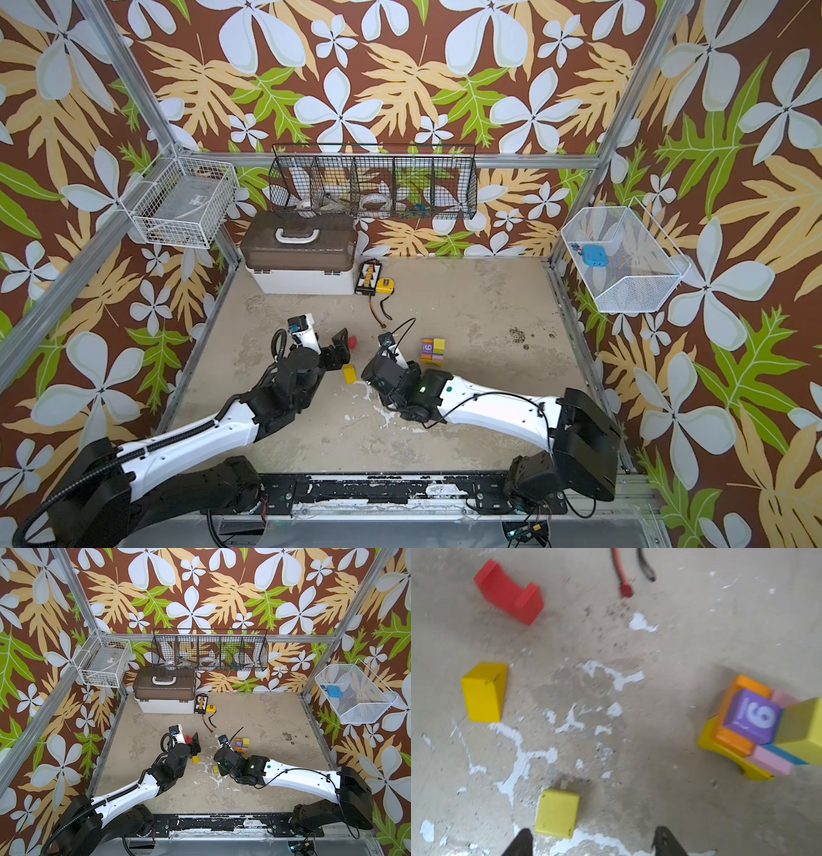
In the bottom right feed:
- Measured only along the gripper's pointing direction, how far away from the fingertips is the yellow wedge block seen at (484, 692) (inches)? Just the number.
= 5.4
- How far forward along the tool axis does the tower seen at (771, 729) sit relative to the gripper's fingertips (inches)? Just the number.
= 3.4
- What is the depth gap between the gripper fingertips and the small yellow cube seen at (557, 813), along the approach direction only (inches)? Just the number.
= 2.7
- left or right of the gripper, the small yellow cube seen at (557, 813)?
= left
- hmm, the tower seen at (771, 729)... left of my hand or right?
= right
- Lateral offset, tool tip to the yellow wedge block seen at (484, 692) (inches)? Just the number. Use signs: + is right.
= -3.7
